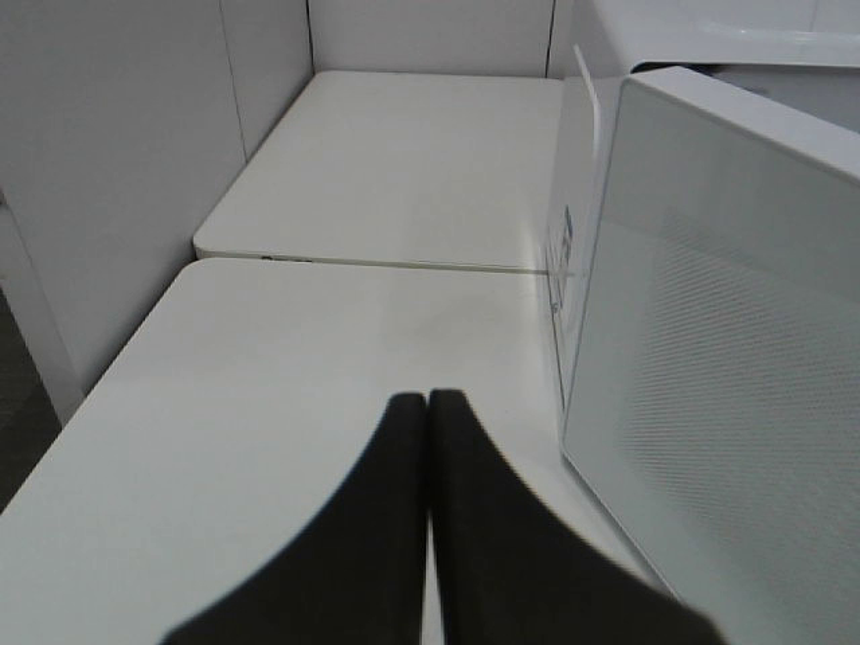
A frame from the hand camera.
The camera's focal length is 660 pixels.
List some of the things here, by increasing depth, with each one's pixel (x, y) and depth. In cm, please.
gray panel: [715, 402], 28.9 cm
gray panel: [120, 126], 54.1 cm
gray panel: [268, 40], 88.8 cm
gray panel: [446, 36], 106.9 cm

